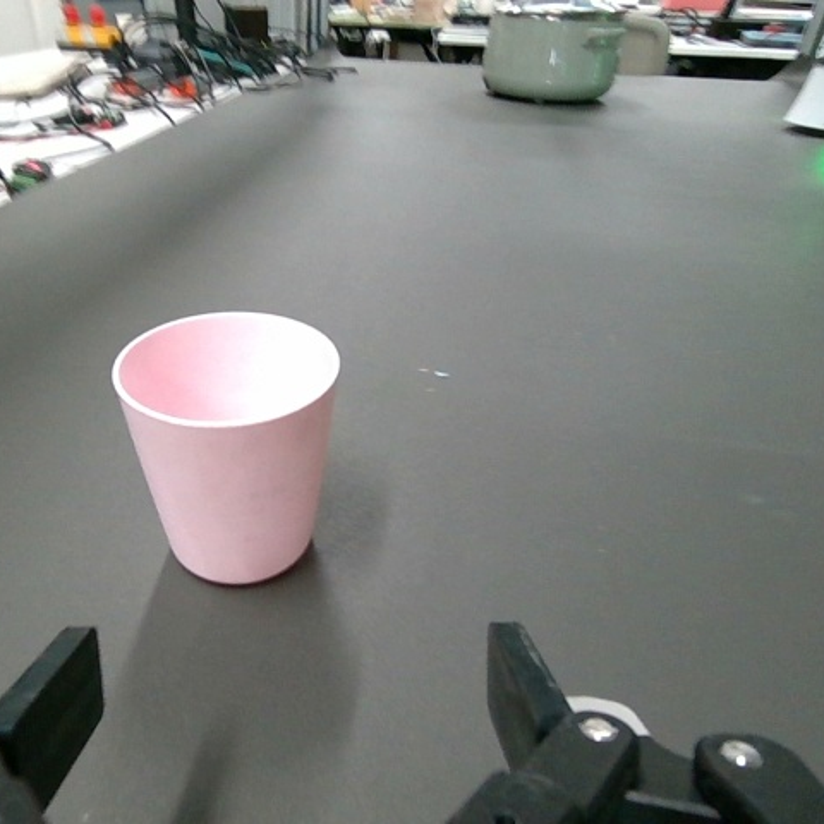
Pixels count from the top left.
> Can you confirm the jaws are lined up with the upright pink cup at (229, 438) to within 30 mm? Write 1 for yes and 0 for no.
0
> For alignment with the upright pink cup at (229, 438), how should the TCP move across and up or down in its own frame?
23 mm left and 53 mm up
